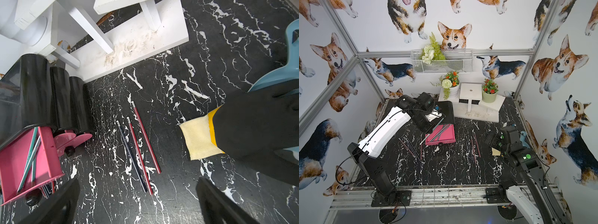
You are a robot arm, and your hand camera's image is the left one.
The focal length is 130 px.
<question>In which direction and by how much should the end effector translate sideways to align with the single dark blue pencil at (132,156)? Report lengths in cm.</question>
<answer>left 1.9 cm</answer>
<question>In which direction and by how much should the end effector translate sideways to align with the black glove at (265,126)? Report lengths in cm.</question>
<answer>right 20.9 cm</answer>
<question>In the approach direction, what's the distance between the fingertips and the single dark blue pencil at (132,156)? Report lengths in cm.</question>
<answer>18.4 cm</answer>
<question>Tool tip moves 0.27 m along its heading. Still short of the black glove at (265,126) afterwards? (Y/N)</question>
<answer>N</answer>
